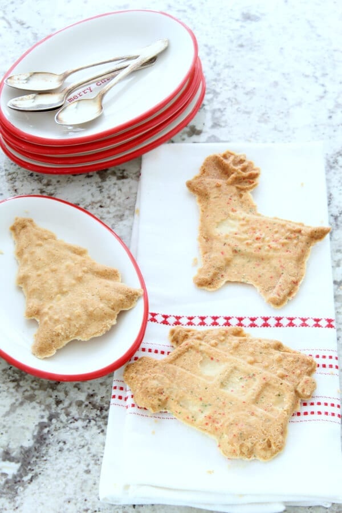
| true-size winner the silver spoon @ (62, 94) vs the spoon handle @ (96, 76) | silver spoon |
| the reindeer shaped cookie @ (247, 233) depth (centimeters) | 74 |
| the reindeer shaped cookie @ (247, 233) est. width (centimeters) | 12 |
